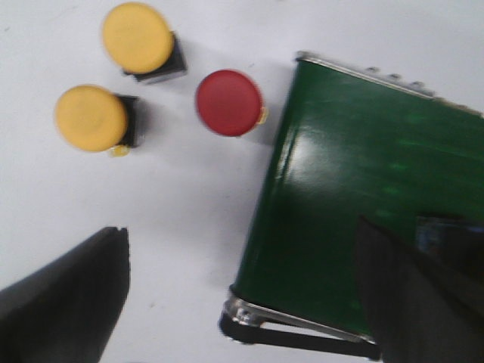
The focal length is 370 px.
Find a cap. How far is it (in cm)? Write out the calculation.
Location: (229, 101)
Opposite edges: (206, 76), (251, 128)
Span in the image = sqrt((251 - 206)^2 + (128 - 76)^2) = 69 px
True span ≈ 3.8 cm
Depth = focal length * true span / span in the image = 370 * 3.8 / 69 = 20.4 cm
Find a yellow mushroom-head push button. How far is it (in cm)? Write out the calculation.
Location: (138, 38)
Opposite edges: (114, 62), (169, 28)
Span in the image = sqrt((169 - 114)^2 + (62 - 28)^2) = 65 px
True span ≈ 3.5 cm
Depth = focal length * true span / span in the image = 370 * 3.5 / 65 = 19.9 cm
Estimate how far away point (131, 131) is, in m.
0.249
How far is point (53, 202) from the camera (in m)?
0.284
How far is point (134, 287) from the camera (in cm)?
29.2
